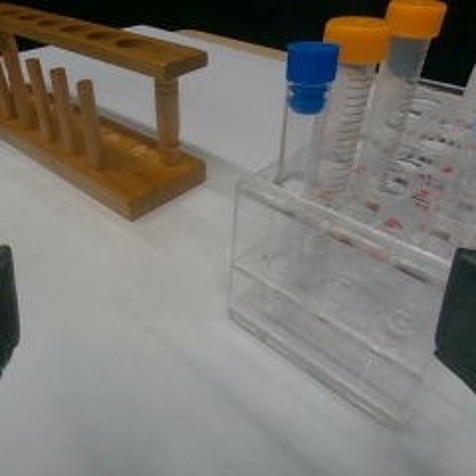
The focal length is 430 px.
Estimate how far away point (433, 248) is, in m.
0.129
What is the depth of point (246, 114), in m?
0.389
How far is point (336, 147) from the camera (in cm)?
16.0
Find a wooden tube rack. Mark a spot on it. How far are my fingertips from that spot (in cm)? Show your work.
Where the fingertips would meet: at (215, 262), depth ≈ 11.2 cm
Wooden tube rack: at (131, 169), depth ≈ 28.1 cm
Ahead = object depth - fingertip depth = 28.1 - 11.2 = 16.9 cm
Right of the fingertips ≈ -4.1 cm
Down from the fingertips ≈ -5.1 cm
Straight-line distance = sqrt(ahead^2 + right^2 + down^2) = sqrt(16.9^2 + (-4.1)^2 + (-5.1)^2) = 18.1 cm
